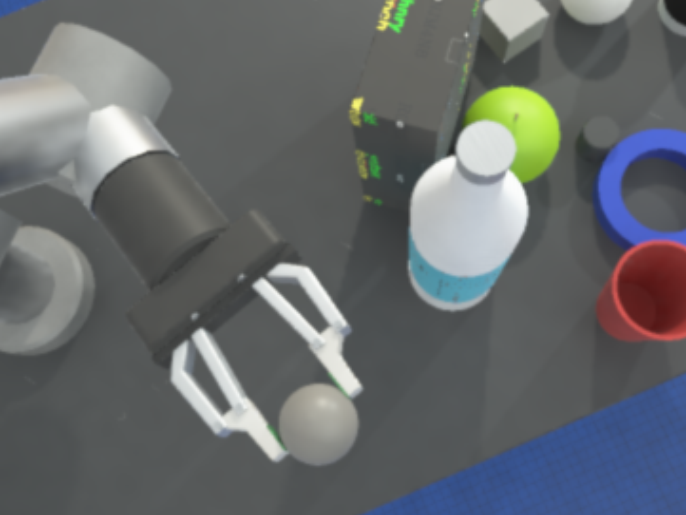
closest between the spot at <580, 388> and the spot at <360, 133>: The spot at <360, 133>
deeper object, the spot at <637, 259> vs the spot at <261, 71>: The spot at <261, 71>
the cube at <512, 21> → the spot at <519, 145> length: 13.1cm
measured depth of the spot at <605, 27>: 74.4cm
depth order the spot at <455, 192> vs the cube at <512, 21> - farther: The cube at <512, 21>
